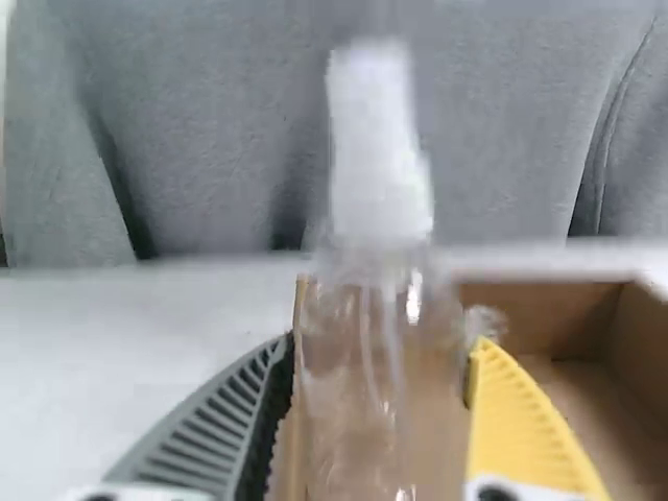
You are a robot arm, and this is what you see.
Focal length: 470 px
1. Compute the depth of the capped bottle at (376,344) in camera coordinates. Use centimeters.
Roughly 12.2 centimeters.
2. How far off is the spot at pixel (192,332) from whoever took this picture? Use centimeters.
Roughly 31.1 centimeters.
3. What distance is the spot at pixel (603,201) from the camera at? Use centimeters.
Roughly 43.3 centimeters.
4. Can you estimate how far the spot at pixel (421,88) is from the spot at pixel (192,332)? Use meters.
Roughly 0.237 meters.
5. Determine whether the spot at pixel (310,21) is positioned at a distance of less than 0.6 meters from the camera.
Yes.
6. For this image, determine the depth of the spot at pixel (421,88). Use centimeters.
Roughly 34.8 centimeters.
